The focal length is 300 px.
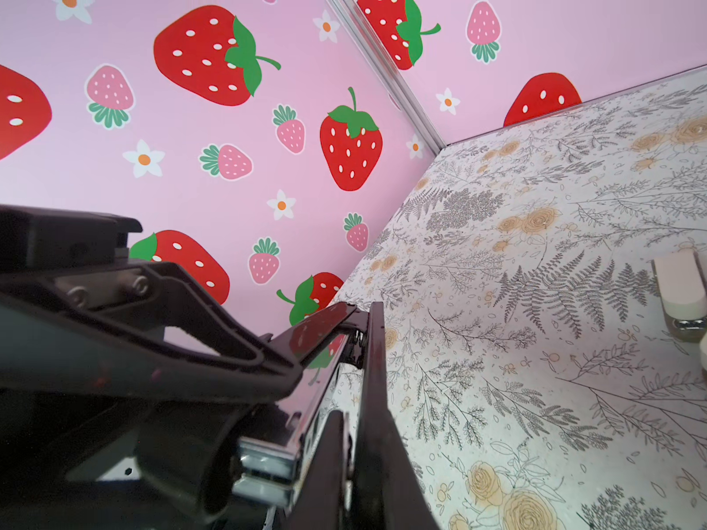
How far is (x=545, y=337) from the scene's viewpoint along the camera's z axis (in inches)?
11.57

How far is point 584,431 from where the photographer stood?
0.230 metres

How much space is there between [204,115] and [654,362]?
729 millimetres

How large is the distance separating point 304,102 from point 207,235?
0.348m

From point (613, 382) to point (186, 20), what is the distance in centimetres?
80.6

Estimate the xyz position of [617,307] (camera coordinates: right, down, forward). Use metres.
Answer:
(0.241, 0.036, 0.265)

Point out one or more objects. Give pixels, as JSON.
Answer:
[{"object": "glossy black metal-railed stapler", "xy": [309, 362]}]

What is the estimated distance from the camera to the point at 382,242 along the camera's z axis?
682 mm

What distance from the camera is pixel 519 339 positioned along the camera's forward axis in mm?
312

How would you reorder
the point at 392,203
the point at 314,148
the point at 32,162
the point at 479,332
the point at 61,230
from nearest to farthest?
the point at 61,230 → the point at 479,332 → the point at 32,162 → the point at 314,148 → the point at 392,203

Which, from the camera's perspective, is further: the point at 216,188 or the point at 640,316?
the point at 216,188

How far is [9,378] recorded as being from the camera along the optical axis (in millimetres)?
72

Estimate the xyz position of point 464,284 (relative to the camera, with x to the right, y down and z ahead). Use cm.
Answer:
(15.8, 2.6, 41.8)

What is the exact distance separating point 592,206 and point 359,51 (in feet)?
2.030

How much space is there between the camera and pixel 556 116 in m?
0.507

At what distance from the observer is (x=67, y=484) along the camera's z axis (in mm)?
87

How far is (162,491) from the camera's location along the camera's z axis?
0.267ft

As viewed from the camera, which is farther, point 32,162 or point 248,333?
point 32,162
